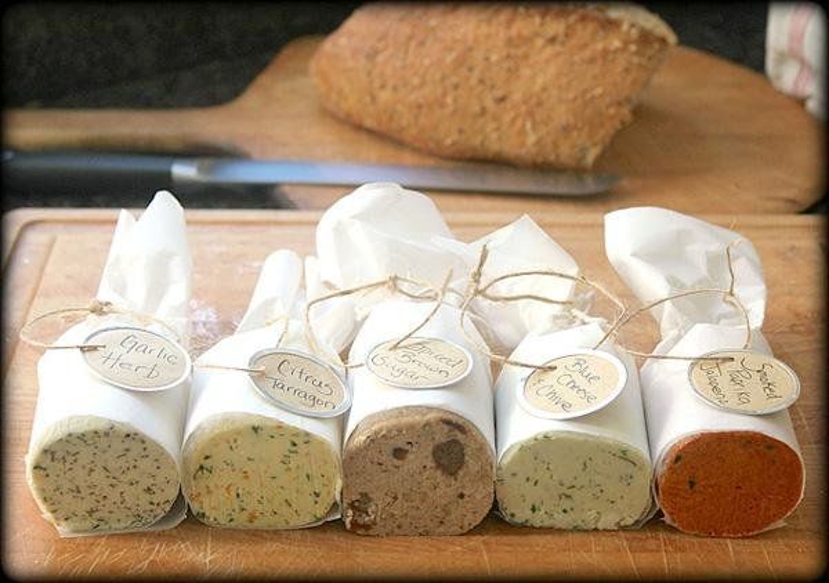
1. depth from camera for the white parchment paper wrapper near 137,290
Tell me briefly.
About 68.1 cm.
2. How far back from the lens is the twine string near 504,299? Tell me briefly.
Maybe 65.9 cm.
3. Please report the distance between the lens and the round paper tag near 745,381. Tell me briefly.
63.5 cm.
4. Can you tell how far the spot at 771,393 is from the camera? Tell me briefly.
Roughly 62.9 cm from the viewpoint.
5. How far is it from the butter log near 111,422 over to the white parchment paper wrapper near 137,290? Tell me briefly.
It comes to 8.3 cm.
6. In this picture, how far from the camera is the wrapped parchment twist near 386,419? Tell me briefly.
61.4 cm or so.
